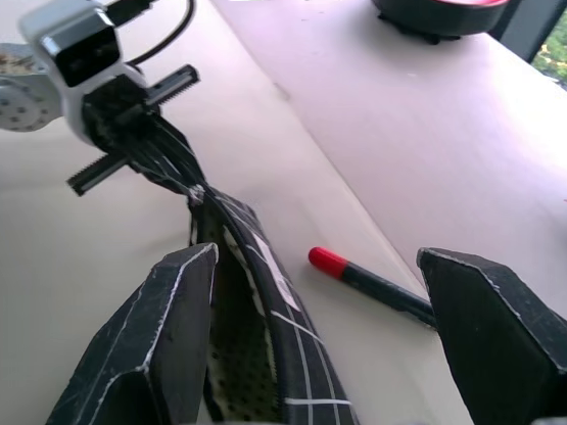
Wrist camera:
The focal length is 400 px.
Q1. Say the depth of the surface at 380,322. No need to be exact.
A1. Roughly 31cm.

Q2. Say the depth of the surface at 299,253. No need to be exact.
A2. Roughly 35cm.

Q3. Say the depth of the surface at 295,196. No need to be exact.
A3. Roughly 39cm.

Q4. Say the depth of the surface at 502,232. No need to be exact.
A4. Roughly 38cm.

Q5. Say the depth of the surface at 249,185. No need to be exact.
A5. Roughly 39cm.

Q6. Say the depth of the surface at 105,50. No need to be exact.
A6. Roughly 25cm.

Q7. How far does the surface at 178,424 lie from the point of view of this shot? No need to be exact.
A7. Roughly 7cm.

